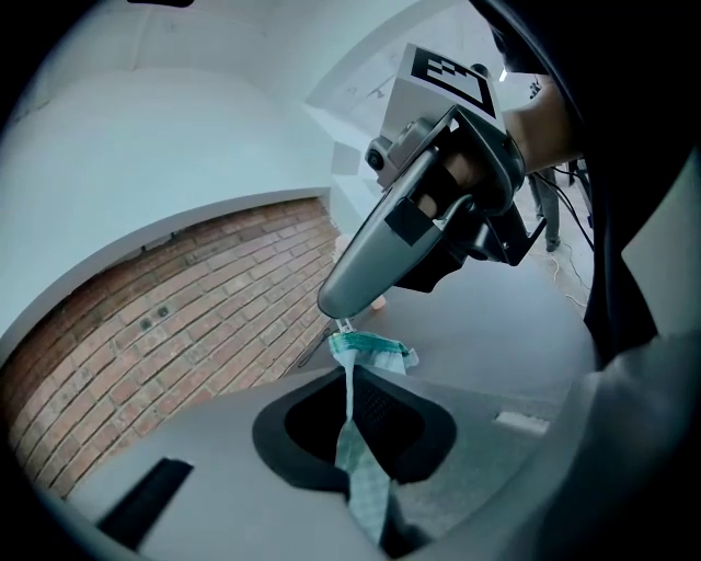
The depth at pixel x=351, y=230 is 112 cm.
Seen from the camera, pixel x=268, y=253 lies at a depth of 72 cm.
The range offset of pixel x=203, y=272 beyond pixel x=468, y=184 is 42 cm.
The photo places pixel x=490, y=216 at a depth of 8 cm.
Pixel x=353, y=218 is at a depth of 107 cm.
Measured from the camera, pixel x=347, y=220 is 110 cm away.
